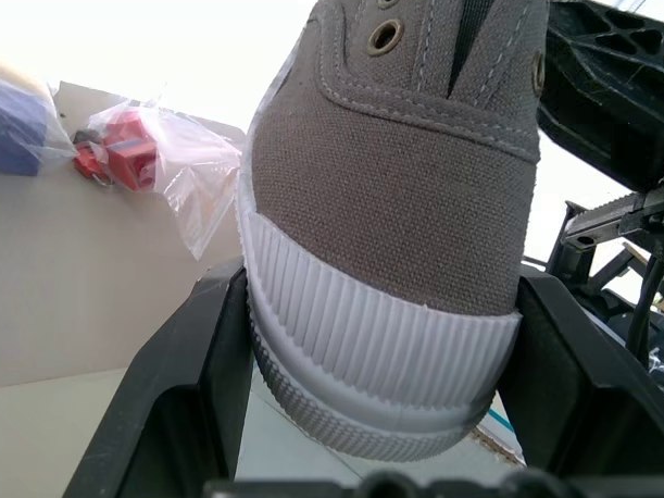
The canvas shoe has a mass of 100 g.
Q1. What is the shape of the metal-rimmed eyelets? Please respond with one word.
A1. Round

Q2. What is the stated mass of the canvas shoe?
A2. 100 g

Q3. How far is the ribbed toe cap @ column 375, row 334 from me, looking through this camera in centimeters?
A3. 6.5 centimeters

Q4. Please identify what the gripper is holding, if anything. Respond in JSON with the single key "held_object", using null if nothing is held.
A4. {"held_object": "shoe"}

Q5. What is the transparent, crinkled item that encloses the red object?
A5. A clear plastic bag

